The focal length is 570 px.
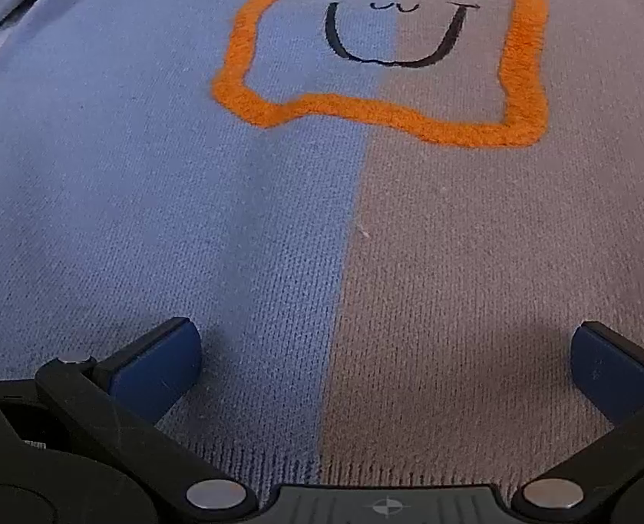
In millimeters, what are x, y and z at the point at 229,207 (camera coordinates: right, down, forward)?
(-30, -17, 183)

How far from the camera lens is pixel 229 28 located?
24.4cm

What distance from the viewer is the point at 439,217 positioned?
0.575 feet

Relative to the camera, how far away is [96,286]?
0.562 ft

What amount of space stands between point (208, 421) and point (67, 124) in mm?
144

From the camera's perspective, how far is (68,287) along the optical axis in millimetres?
172

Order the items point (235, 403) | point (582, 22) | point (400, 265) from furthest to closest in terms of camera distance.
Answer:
point (582, 22)
point (400, 265)
point (235, 403)

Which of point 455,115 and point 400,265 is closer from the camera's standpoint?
point 400,265

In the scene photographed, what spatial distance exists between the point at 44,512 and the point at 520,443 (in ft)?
0.368

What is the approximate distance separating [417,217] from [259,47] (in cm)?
11.2

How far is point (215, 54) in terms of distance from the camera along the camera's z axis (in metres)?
0.234

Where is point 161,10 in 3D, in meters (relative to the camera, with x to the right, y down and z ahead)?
(-0.083, -0.122, 0.260)

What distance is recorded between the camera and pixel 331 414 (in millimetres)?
141

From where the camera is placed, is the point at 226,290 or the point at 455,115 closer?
the point at 226,290

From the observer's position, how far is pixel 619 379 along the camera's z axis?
100mm

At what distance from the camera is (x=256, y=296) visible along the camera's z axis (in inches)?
6.44

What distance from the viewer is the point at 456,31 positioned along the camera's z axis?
22.8 cm

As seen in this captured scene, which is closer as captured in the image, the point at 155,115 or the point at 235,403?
the point at 235,403

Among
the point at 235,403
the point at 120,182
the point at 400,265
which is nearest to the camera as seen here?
the point at 235,403

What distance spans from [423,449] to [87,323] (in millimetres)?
103

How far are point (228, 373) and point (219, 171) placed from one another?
2.94 inches

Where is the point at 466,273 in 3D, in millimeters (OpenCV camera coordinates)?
(41, 4, 163)
